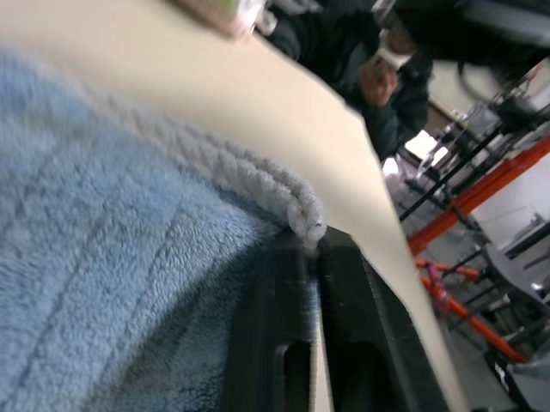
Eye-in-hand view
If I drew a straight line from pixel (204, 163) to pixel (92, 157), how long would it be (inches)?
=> 1.2
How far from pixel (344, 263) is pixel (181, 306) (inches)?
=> 1.5
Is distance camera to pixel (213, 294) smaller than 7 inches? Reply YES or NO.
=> YES
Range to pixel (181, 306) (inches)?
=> 3.1
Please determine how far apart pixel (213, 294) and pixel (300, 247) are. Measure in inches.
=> 1.0
